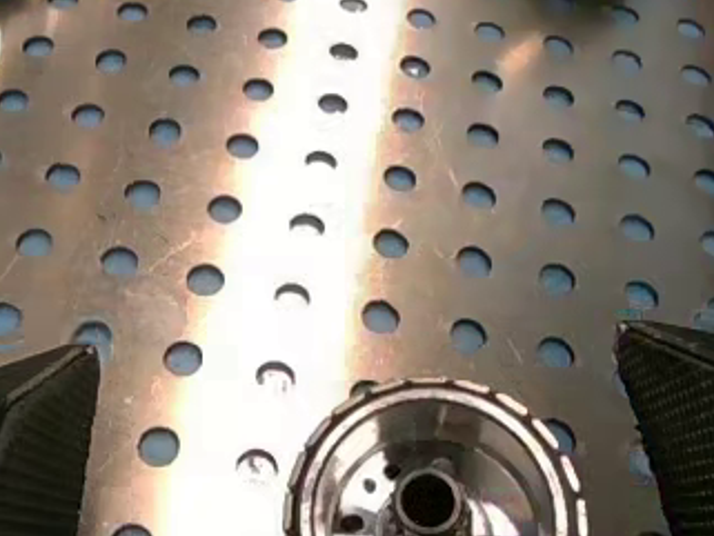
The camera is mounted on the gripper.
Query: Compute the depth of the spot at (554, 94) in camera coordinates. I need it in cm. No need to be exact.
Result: ~19 cm
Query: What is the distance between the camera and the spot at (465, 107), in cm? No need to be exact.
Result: ~18 cm
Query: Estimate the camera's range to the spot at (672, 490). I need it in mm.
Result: ~100 mm
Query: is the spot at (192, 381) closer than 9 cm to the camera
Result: no
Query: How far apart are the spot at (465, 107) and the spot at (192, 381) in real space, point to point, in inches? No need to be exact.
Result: ~3 in
